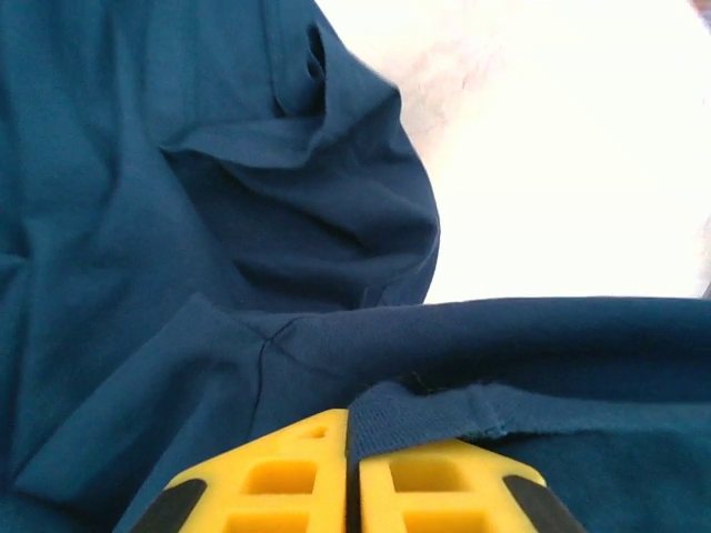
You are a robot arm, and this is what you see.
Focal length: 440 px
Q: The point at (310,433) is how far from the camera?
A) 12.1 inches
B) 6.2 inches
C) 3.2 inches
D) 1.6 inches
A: C) 3.2 inches
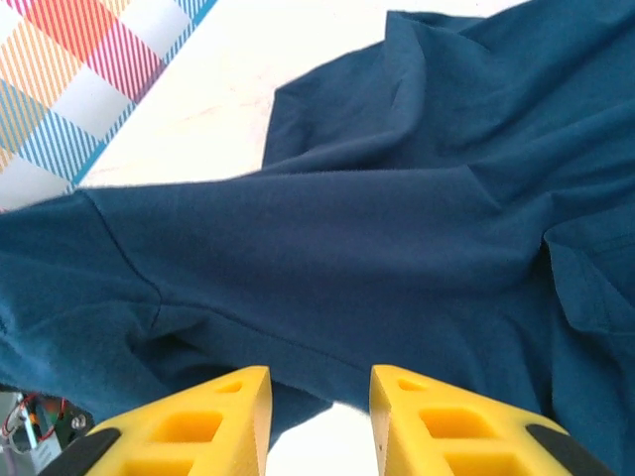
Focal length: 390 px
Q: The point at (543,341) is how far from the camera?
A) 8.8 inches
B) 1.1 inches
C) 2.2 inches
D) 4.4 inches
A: A) 8.8 inches
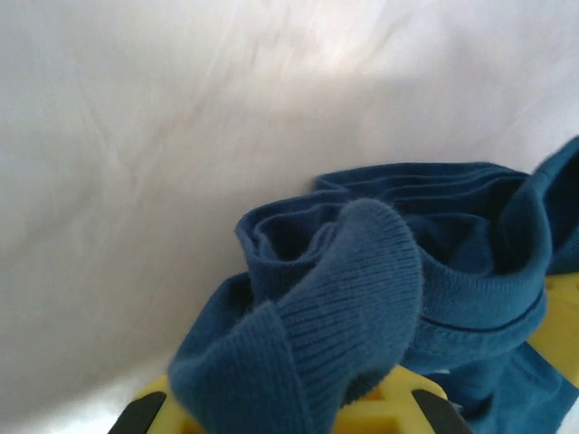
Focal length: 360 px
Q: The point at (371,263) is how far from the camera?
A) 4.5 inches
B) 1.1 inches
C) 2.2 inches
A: C) 2.2 inches
